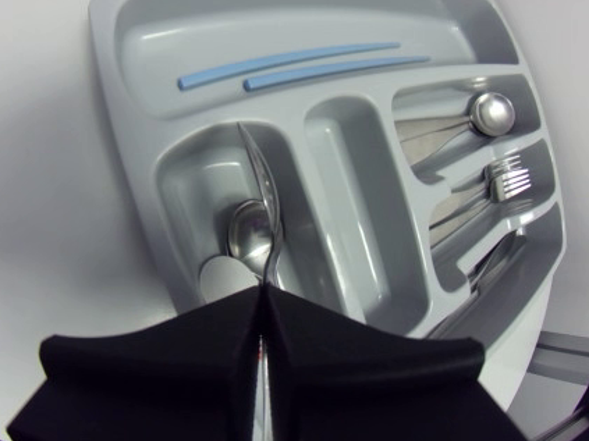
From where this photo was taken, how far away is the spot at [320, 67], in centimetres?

18.3

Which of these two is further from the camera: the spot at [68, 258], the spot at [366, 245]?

spot at [366, 245]

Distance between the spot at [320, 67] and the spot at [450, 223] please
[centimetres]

15.1

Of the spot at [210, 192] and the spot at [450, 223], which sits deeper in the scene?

spot at [450, 223]

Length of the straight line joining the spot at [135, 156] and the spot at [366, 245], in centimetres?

13.0

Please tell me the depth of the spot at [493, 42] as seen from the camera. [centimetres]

24.2

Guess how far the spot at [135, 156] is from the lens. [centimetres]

11.1

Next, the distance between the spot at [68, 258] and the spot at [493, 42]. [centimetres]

39.4

